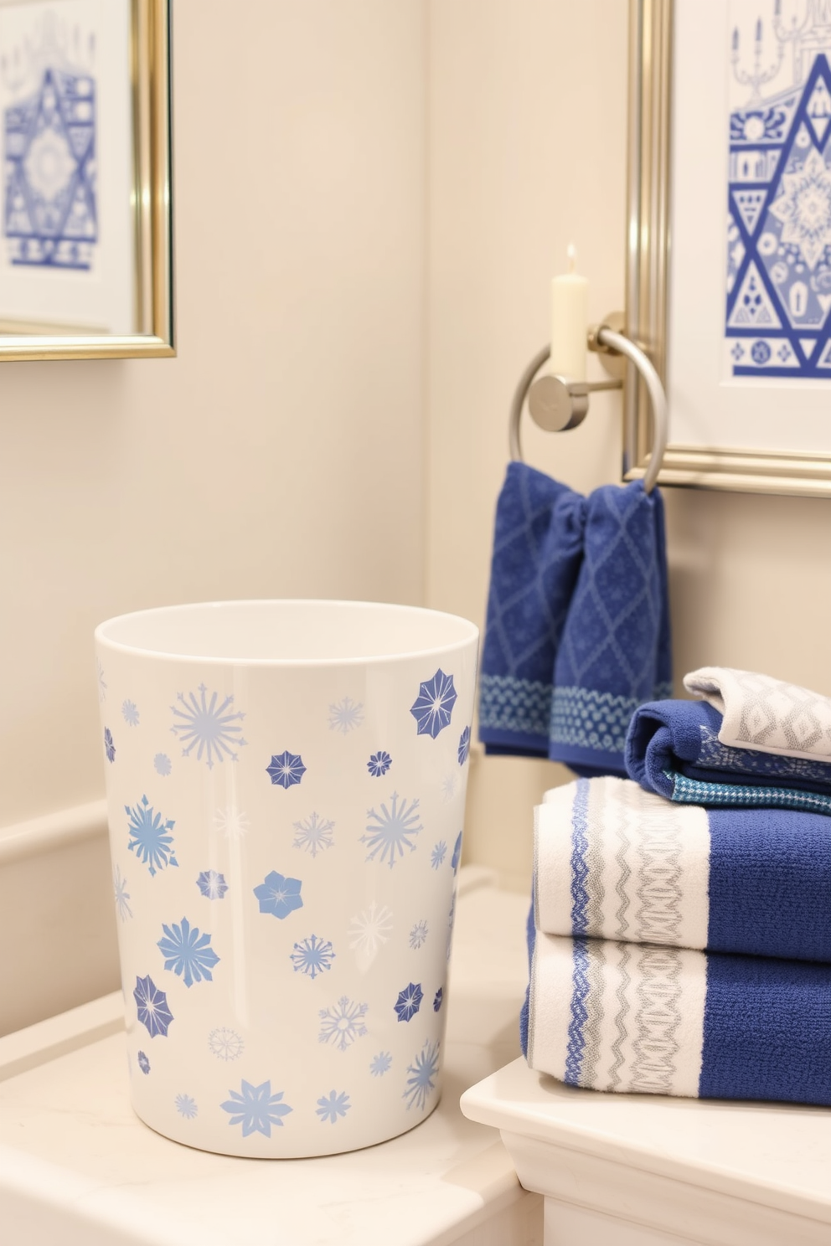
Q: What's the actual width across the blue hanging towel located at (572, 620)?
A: around 0.13 m
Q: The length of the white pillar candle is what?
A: around 0.09 m
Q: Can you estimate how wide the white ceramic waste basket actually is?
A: around 0.19 m
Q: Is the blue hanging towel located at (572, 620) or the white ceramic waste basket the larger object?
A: the white ceramic waste basket
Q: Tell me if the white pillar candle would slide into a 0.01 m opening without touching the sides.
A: no
